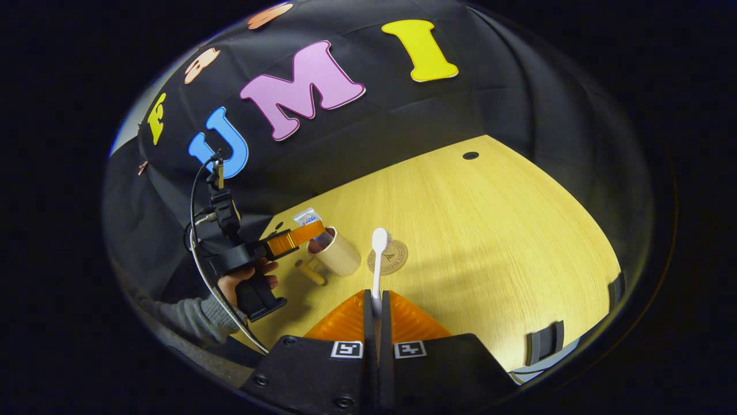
Input: Tell me how far into the scene the spot at (x=428, y=228) sits, measured from the camera. Measure in mm. Use a full sentence.
Output: From the viewpoint of this photo, the spot at (x=428, y=228) is 353 millimetres away.
Input: Tell me how far into the scene the spot at (x=311, y=289) sits, measured from the camera. Measure in mm. Use a full sentence.
Output: From the viewpoint of this photo, the spot at (x=311, y=289) is 375 millimetres away.
Input: Tell me how far into the scene the spot at (x=364, y=142) sits, measured from the camera. Measure in mm. Use a full sentence.
Output: From the viewpoint of this photo, the spot at (x=364, y=142) is 609 millimetres away.
Input: Tell me how far into the scene the spot at (x=371, y=104) sits, measured from the camera. Measure in mm. Use a full sentence.
Output: From the viewpoint of this photo, the spot at (x=371, y=104) is 499 millimetres away.
